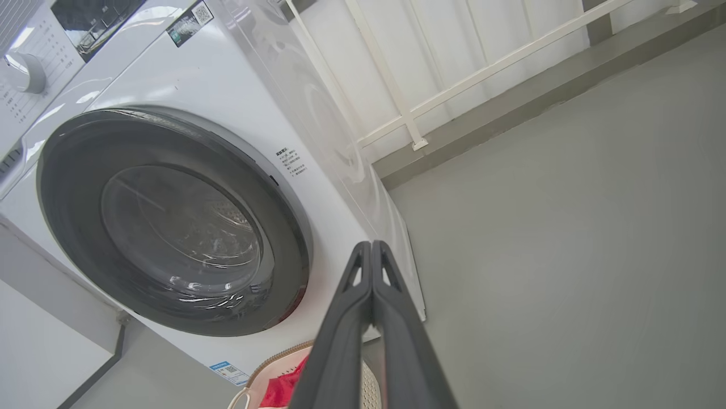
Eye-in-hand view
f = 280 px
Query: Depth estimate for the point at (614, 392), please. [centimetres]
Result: 39.0 centimetres
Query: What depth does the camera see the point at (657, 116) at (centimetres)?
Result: 75.1 centimetres
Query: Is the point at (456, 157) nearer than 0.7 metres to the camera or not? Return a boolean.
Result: false
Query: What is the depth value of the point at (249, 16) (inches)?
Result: 17.3 inches
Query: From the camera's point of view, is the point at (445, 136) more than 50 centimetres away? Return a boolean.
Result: true
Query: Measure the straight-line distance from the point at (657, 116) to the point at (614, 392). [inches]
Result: 32.2 inches
